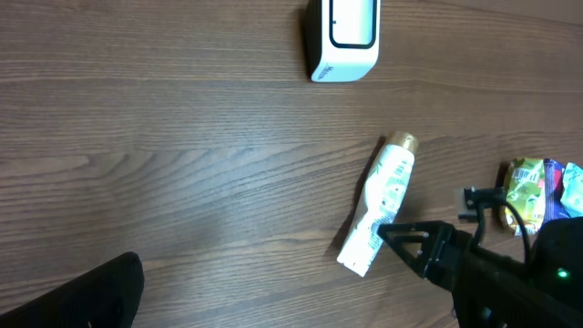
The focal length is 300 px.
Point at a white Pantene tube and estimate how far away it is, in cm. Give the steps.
Pixel: (389, 174)
Edges: (354, 271), (404, 133)
Size in pixels = sqrt((404 - 354)^2 + (271 - 133)^2) = 147 px
Physical size: about 21.4 cm
Distance from the camera = focal length * physical size / size in pixels = 300 * 21.4 / 147 = 43.7 cm
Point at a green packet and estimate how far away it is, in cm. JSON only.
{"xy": [525, 174], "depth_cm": 51.3}
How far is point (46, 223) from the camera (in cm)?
30.2
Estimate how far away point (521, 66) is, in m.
0.619
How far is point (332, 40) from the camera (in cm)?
37.4
